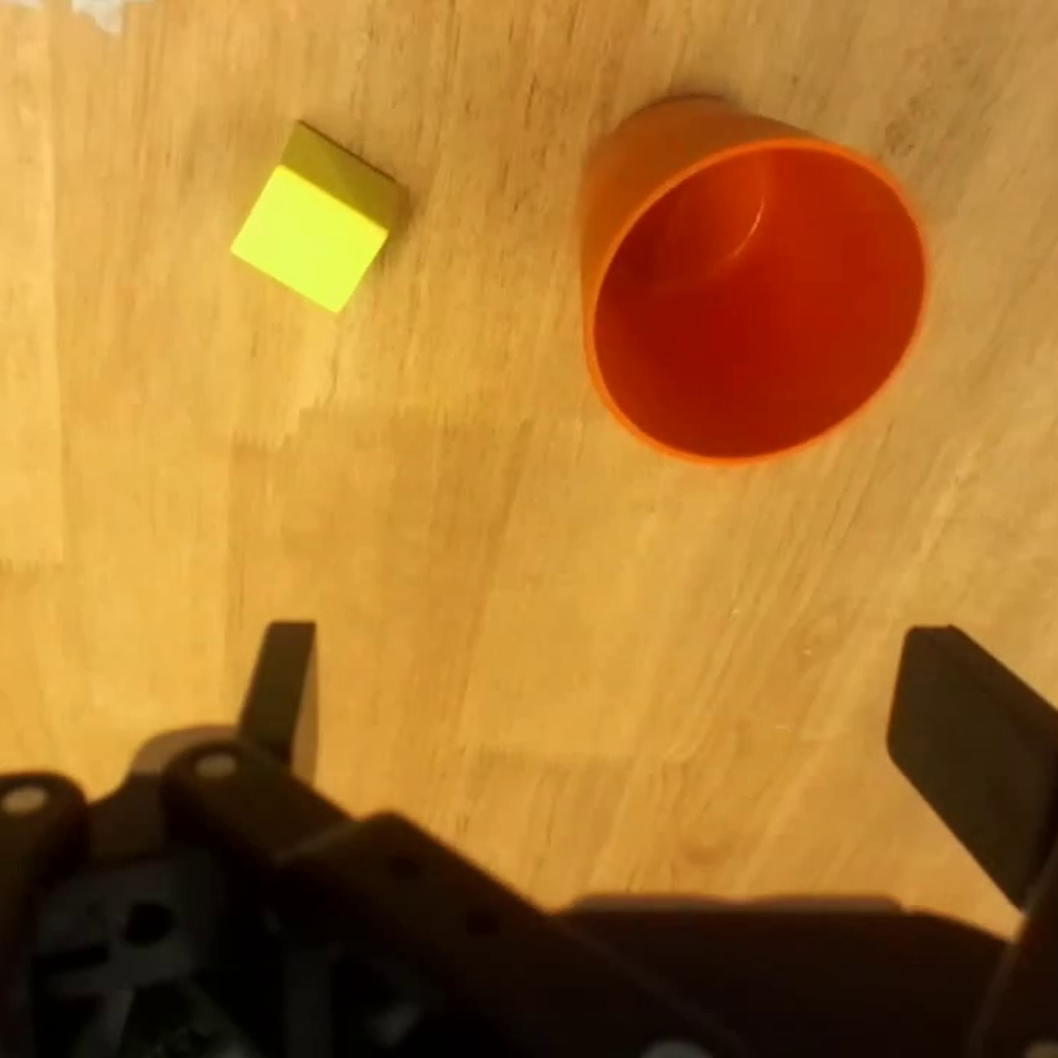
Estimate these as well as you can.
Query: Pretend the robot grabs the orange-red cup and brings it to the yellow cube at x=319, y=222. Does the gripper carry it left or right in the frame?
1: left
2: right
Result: 1: left
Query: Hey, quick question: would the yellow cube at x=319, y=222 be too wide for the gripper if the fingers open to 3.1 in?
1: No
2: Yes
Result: 1: No
